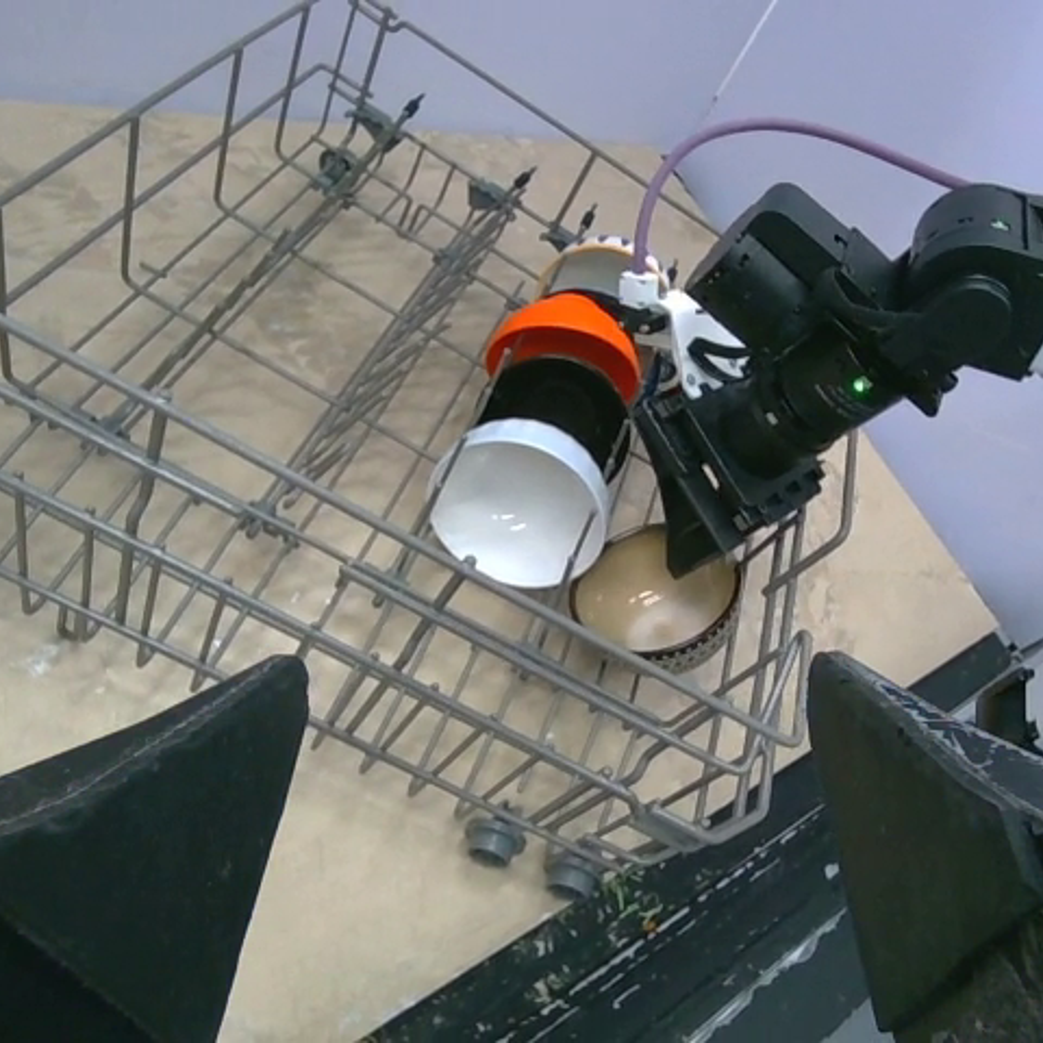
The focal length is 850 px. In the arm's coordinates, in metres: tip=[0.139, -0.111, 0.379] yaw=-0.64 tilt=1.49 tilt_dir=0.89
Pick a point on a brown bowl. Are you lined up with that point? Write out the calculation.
Brown bowl: pixel (670, 620)
Spot straight below the gripper: (253, 985)
Gap right in the image ≈ 0.201 m
Gap up in the image ≈ 0.214 m
Image right, in the arm's axes = (cos(yaw), sin(yaw)) = (cos(-0.64), sin(-0.64)) = (0.802, -0.597)
Image up, in the arm's axes = (-sin(yaw), cos(yaw)) = (0.597, 0.802)
Move = gap right · image right + gap up · image up = 0.201 · (0.802, -0.597) + 0.214 · (0.597, 0.802) = (0.289, 0.052) m
New position = tip + move = (0.139, -0.111) + (0.289, 0.052) = (0.428, -0.059) m
Length of the move = √(0.289² + 0.052²) = 0.294 m
Lined up (within 0.02 m)? 0.294 ≥ 0.02, so no
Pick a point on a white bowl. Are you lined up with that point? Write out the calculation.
White bowl: pixel (520, 494)
Spot straight below the gripper: (253, 985)
Gap right in the image ≈ 0.089 m
Gap up in the image ≈ 0.274 m
Image right, in the arm's axes = (cos(yaw), sin(yaw)) = (cos(-0.64), sin(-0.64)) = (0.802, -0.597)
Image up, in the arm's axes = (-sin(yaw), cos(yaw)) = (0.597, 0.802)
Move = gap right · image right + gap up · image up = 0.089 · (0.802, -0.597) + 0.274 · (0.597, 0.802) = (0.235, 0.167) m
New position = tip + move = (0.139, -0.111) + (0.235, 0.167) = (0.374, 0.056) m
Length of the move = √(0.235² + 0.167²) = 0.288 m
Lined up (within 0.02 m)? 0.288 ≥ 0.02, so no
